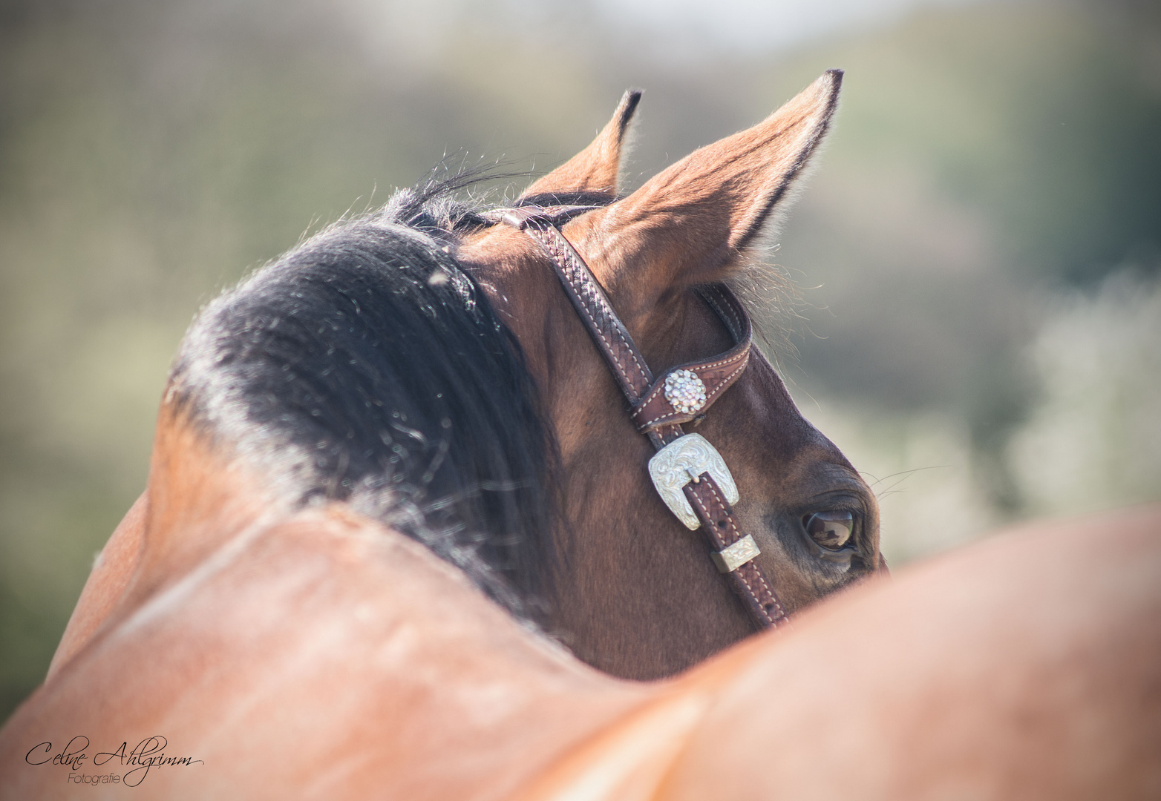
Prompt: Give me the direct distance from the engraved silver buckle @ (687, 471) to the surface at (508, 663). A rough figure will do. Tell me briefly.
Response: Around 26 cm.

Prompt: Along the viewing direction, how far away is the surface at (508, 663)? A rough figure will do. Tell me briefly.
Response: Roughly 36 cm from the viewpoint.

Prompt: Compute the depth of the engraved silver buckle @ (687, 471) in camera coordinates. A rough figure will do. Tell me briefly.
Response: 60 cm or so.

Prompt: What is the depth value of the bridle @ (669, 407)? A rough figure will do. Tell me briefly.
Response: Estimated at 59 cm.

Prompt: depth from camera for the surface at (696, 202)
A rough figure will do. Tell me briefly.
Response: Roughly 61 cm.

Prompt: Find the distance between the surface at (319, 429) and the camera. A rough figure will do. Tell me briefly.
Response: Looks like 44 cm.

